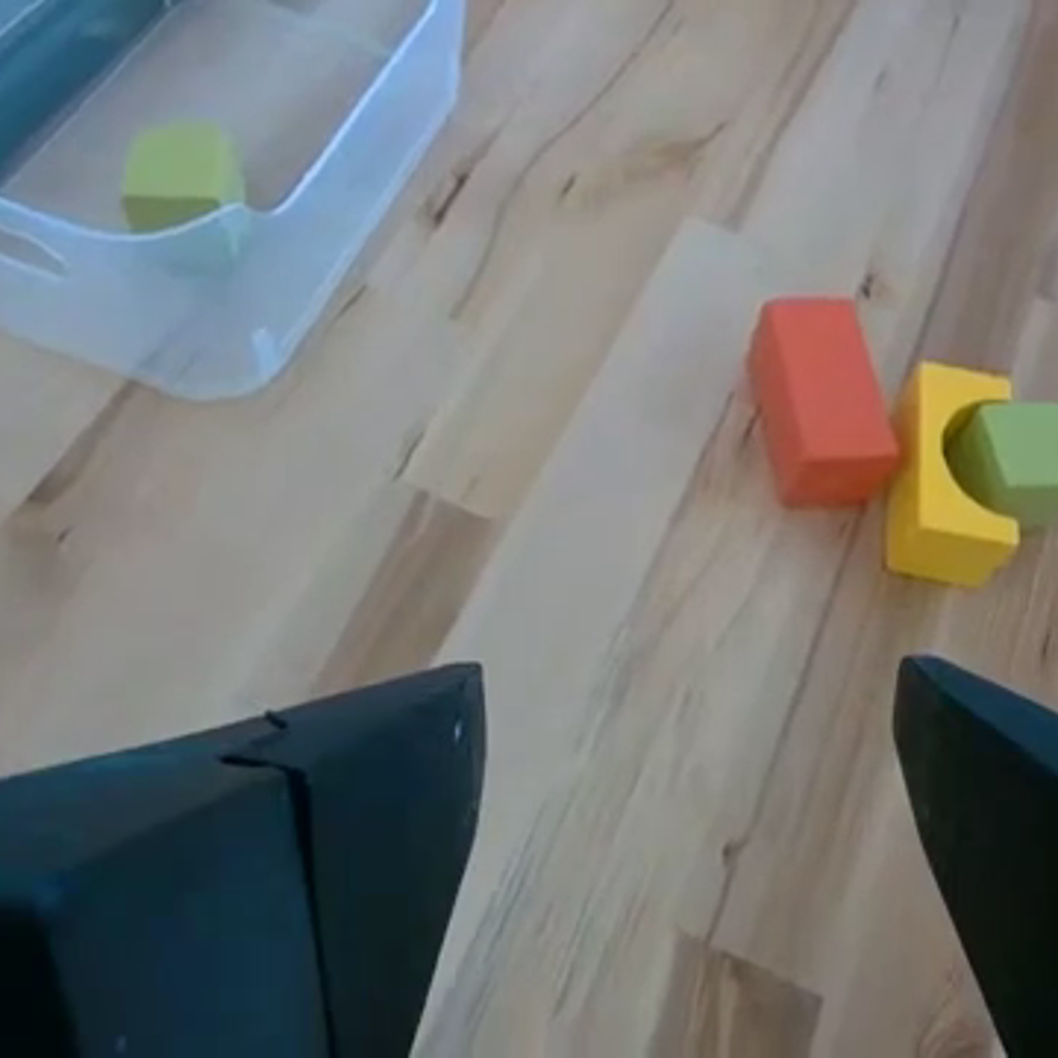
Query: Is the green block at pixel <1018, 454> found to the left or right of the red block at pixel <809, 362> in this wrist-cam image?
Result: Right
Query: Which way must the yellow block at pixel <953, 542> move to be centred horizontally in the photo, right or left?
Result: Left
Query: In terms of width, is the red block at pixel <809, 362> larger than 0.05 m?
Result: No
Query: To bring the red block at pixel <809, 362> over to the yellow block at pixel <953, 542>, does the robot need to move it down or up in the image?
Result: Down
